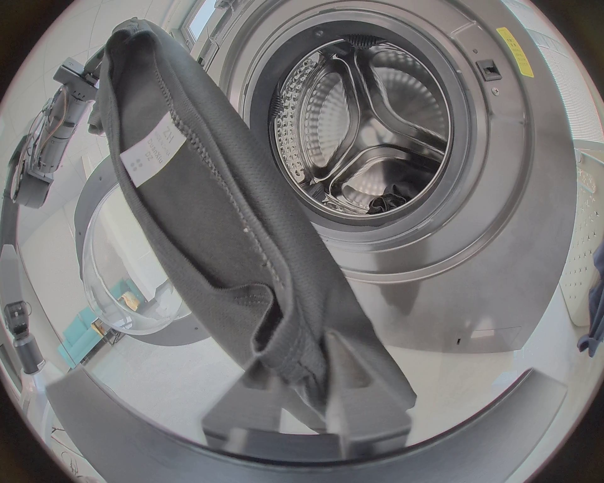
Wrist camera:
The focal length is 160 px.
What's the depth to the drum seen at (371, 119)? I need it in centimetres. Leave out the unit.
33.9

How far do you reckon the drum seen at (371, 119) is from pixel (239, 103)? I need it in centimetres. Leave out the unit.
31.8

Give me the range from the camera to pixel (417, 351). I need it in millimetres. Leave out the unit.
270

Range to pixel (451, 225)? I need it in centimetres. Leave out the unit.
15.1

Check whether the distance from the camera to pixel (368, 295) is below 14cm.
no

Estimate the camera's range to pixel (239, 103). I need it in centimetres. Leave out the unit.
21.5

